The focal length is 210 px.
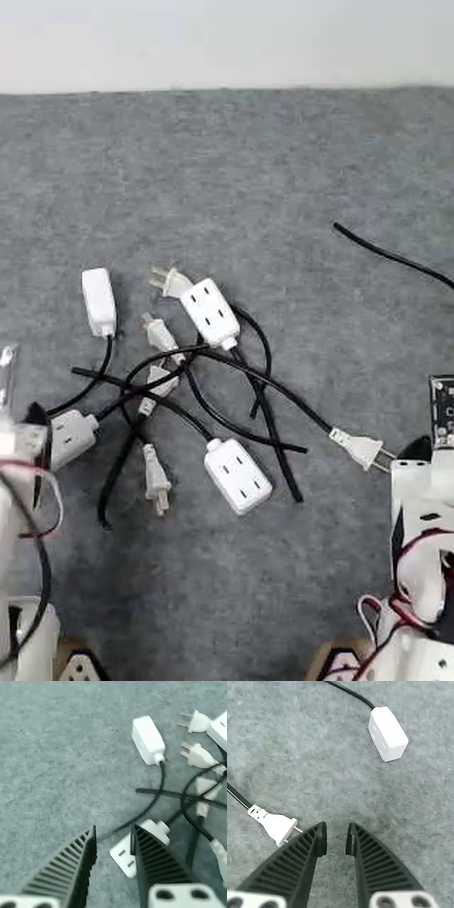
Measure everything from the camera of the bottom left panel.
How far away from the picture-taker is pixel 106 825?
0.637 feet

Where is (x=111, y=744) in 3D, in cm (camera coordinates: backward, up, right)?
(-20.9, 4.8, -0.2)

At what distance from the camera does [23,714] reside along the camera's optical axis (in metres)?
0.220

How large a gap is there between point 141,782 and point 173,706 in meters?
0.082

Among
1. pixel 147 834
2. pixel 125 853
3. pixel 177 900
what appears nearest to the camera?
pixel 177 900

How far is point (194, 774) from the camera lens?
0.647 ft

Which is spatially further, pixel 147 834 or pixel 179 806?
pixel 179 806

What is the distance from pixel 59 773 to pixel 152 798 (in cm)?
9.2

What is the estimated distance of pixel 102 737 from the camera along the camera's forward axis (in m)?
0.211

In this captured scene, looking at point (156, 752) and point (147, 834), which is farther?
point (156, 752)

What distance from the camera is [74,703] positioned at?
21.9 centimetres

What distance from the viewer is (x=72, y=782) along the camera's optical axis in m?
0.204

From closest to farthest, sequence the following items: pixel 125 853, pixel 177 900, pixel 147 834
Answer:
pixel 177 900, pixel 147 834, pixel 125 853

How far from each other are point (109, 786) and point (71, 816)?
0.044 m

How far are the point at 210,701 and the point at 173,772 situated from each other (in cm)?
7.7

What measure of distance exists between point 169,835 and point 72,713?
0.151m

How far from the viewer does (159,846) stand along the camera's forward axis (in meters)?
0.105

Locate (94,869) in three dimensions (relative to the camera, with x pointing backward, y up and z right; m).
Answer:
(-0.186, -0.065, -0.016)

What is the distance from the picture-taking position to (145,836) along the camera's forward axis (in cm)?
11.5

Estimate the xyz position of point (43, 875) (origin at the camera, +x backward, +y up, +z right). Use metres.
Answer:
(-0.086, -0.032, -0.028)

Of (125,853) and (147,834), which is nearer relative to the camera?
(147,834)

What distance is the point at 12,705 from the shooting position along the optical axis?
0.223 metres

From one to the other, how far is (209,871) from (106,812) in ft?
0.328
